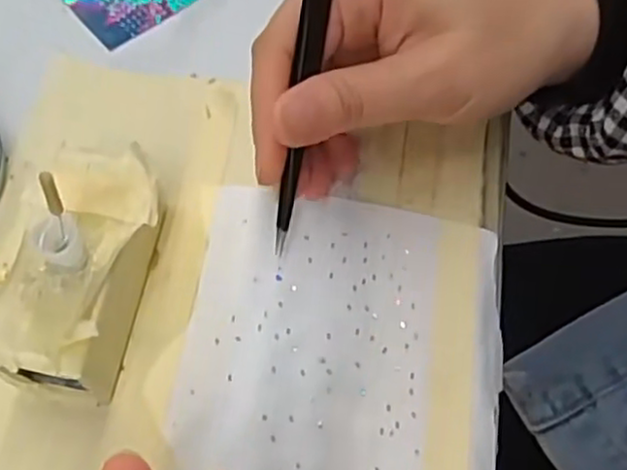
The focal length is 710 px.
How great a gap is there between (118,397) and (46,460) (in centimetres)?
3.1

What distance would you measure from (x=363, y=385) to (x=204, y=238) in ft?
0.270

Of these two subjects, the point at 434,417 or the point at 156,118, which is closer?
the point at 434,417

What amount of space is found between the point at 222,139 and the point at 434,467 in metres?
0.150

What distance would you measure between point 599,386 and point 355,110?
0.262 metres

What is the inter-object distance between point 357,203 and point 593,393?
22.0 centimetres

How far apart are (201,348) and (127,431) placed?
37mm

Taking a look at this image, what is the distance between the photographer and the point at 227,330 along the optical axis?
0.254 m

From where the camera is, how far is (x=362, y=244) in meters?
0.264

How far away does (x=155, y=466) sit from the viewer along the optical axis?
0.235m

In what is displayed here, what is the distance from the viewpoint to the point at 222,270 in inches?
10.42

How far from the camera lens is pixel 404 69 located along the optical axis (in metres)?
0.231

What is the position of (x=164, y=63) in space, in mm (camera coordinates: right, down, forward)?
(-65, -74, 309)

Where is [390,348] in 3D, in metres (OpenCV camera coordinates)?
(0.027, 0.040, 0.247)

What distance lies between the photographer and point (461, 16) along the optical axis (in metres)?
0.230

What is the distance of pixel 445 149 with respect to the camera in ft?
0.922

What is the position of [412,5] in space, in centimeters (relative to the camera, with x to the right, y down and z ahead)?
(3.2, -7.4, 23.0)

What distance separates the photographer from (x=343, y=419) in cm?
23.9

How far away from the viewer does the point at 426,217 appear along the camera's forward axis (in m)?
0.267
